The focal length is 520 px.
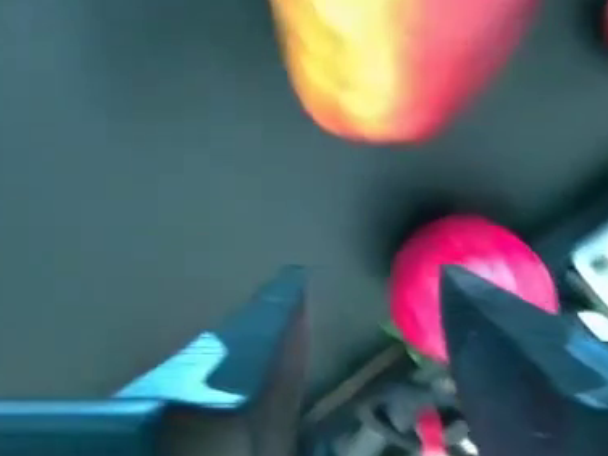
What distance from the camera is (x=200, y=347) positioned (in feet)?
0.236

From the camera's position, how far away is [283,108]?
0.701 ft

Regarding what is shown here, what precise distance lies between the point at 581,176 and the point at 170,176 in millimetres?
197

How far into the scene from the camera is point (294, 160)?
0.746 feet

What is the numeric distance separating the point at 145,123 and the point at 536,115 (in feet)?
0.556

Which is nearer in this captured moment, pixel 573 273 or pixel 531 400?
pixel 531 400

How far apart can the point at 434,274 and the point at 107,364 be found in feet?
0.571

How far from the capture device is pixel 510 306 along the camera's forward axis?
0.268 feet

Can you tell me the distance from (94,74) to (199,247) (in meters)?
0.087

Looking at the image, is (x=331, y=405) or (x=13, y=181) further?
(x=331, y=405)

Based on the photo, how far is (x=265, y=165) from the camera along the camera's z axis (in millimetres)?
227

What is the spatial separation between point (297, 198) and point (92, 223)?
0.089 m

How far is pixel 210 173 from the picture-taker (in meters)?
0.226

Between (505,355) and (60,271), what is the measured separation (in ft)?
0.715

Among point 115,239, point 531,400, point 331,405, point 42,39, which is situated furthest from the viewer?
point 331,405

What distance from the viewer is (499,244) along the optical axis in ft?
0.707

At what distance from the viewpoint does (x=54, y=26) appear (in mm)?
187

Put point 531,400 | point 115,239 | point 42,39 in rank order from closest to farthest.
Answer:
point 531,400 < point 42,39 < point 115,239

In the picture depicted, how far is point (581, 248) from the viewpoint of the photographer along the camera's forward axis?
244mm

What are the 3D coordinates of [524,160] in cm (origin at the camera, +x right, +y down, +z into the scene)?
(10.6, -3.2, 24.3)

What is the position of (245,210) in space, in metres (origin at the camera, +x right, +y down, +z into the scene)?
(-0.026, -0.008, 0.239)

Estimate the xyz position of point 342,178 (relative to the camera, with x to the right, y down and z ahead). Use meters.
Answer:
(0.018, -0.023, 0.235)
